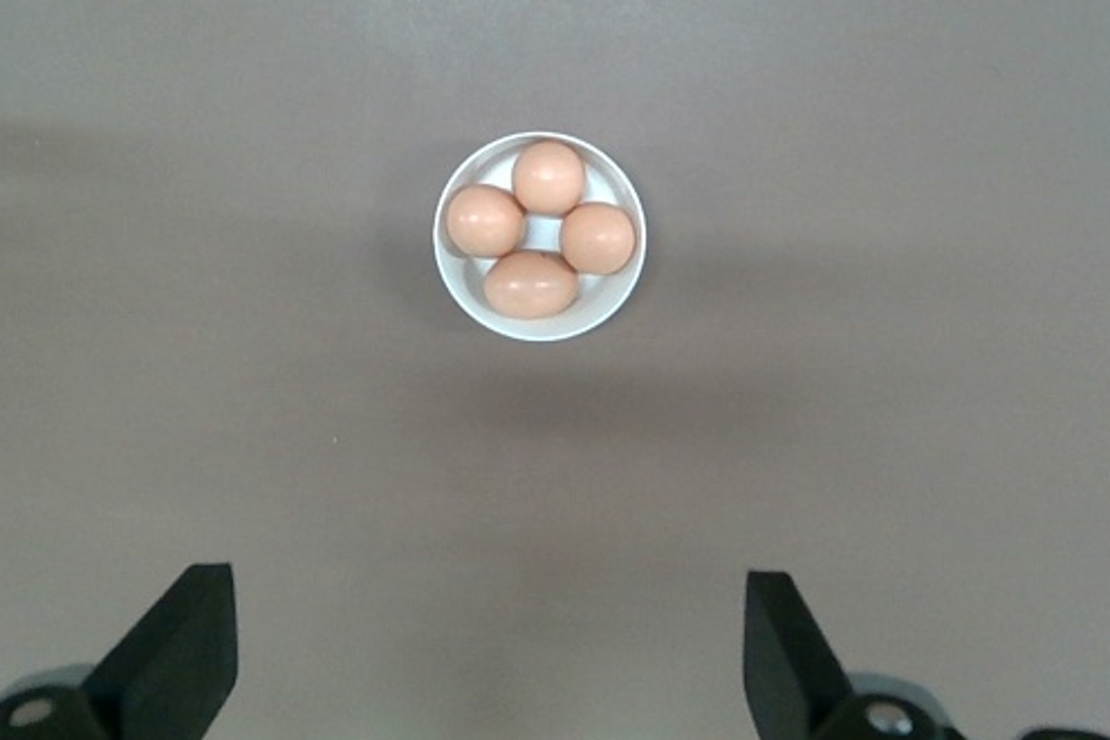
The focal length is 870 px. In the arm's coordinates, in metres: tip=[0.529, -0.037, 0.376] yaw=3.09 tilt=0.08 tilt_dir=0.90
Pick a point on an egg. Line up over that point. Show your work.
Egg: at (532, 285)
Where the gripper would land: (556, 272)
Error right in the image ≈ -0.013 m
Error up in the image ≈ -0.007 m
Image right, in the arm's axes = (cos(yaw), sin(yaw)) = (cos(3.09), sin(3.09)) = (-0.999, 0.052)
Image up, in the arm's axes = (-sin(yaw), cos(yaw)) = (-0.052, -0.999)
Move = error right · image right + error up · image up = -0.013 · (-0.999, 0.052) + (-0.007) · (-0.052, -0.999) = (0.013, 0.006) m
Target = tip + move = (0.529, -0.037) + (0.013, 0.006) = (0.542, -0.031) m
Length of the move = √(0.013² + 0.006²) = 0.014 m
Lined up before the move (within 0.02 m)? 0.014 < 0.02, so yes
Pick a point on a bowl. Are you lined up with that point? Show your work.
Bowl: at (492, 162)
Where the gripper would land: (556, 272)
Error right in the image ≈ -0.037 m
Error up in the image ≈ 0.061 m
Image right, in the arm's axes = (cos(yaw), sin(yaw)) = (cos(3.09), sin(3.09)) = (-0.999, 0.052)
Image up, in the arm's axes = (-sin(yaw), cos(yaw)) = (-0.052, -0.999)
Move = error right · image right + error up · image up = -0.037 · (-0.999, 0.052) + 0.061 · (-0.052, -0.999) = (0.034, -0.063) m
Target = tip + move = (0.529, -0.037) + (0.034, -0.063) = (0.563, -0.100) m
Length of the move = √(0.034² + (-0.063)²) = 0.072 m
Lined up (within 0.02 m)? 0.072 ≥ 0.02, so no
